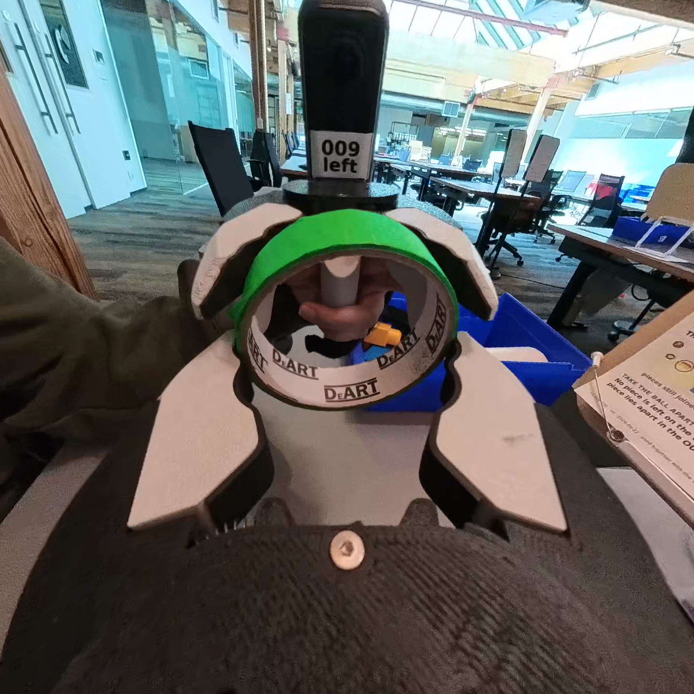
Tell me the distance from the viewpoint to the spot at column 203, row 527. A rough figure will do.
6 cm

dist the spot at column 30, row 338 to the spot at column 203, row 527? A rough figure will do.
32 cm

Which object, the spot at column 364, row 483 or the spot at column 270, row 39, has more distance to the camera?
The spot at column 270, row 39

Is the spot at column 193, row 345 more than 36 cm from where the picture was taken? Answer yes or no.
No

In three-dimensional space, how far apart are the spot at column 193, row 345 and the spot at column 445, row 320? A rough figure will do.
24 cm

